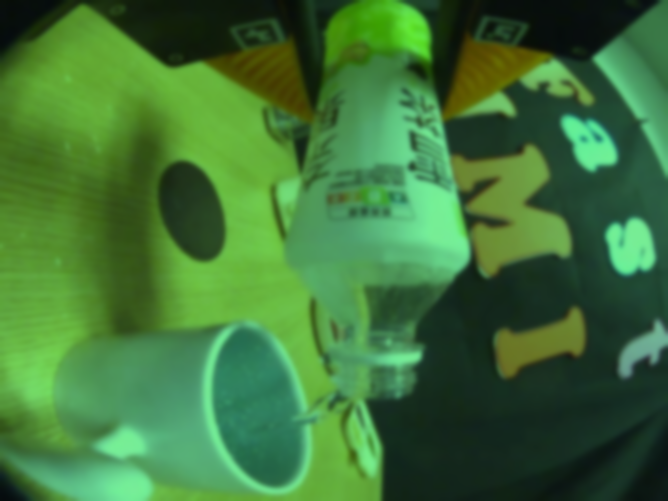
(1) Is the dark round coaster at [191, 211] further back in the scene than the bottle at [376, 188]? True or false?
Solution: True.
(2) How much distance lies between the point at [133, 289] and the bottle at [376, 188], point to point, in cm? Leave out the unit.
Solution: 17.9
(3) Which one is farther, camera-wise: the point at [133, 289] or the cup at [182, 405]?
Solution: point at [133, 289]
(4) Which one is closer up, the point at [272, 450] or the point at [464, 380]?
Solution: point at [272, 450]
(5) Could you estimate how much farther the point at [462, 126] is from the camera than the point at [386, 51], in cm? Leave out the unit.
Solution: 63.7
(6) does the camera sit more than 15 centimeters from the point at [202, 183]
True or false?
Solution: True.
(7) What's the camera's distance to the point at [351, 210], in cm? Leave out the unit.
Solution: 7.9
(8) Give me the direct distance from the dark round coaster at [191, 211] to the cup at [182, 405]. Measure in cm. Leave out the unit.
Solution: 22.4
